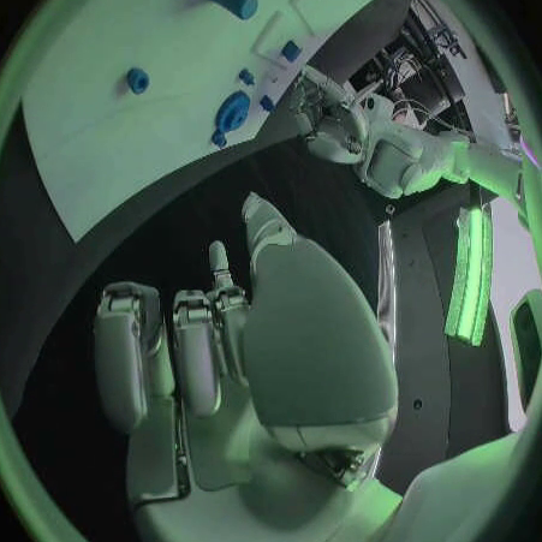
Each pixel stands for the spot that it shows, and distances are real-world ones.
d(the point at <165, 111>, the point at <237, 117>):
4.7 inches.
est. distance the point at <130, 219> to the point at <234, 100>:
8.6 inches.
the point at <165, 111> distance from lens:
4.5 inches.
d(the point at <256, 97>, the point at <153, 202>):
9.3 inches.
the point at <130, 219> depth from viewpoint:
7.8 inches.
